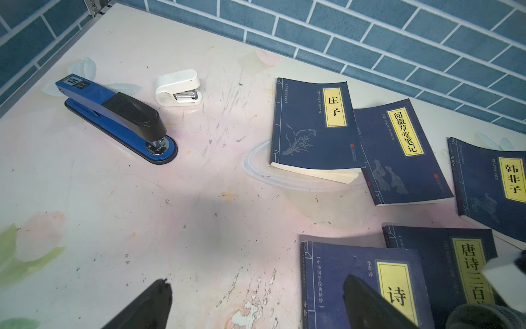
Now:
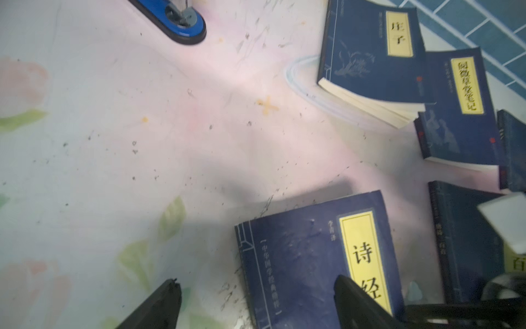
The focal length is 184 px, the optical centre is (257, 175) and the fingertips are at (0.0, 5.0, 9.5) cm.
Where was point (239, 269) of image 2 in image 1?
out of view
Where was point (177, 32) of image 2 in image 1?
[155, 159]
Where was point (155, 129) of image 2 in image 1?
[142, 239]
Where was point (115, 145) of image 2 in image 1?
[112, 261]
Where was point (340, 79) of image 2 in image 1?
[288, 158]
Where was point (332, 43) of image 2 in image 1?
[279, 129]
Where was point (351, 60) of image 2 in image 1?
[296, 138]
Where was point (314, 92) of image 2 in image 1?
[268, 172]
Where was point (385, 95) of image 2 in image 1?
[326, 164]
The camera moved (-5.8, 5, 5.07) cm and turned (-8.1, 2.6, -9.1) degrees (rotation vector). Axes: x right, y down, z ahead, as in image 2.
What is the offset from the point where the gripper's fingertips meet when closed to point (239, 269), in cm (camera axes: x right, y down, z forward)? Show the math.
In image 1: out of view, so can't triangulate
Depth: about 13.8 cm
Right of the camera: about -1.3 cm
Down from the camera: about 6.5 cm
Offset = (right, down, depth) - fingertips = (-1.3, 6.5, 13.8) - (0.0, 5.0, 9.5) = (-1.3, 1.5, 4.3) cm
Would closing now pinch that exact spot? no
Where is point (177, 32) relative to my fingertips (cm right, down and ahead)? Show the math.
In image 1: (155, 159)
Lens distortion: small, but non-square pixels can throw off triangulation
Depth: about 17.0 cm
Right of the camera: about -7.4 cm
Down from the camera: about -12.4 cm
Offset = (right, down, depth) - fingertips = (-7.4, -12.4, 17.0) - (0.0, 5.0, 9.5) = (-7.4, -17.4, 7.5) cm
Would closing now pinch that exact spot? no
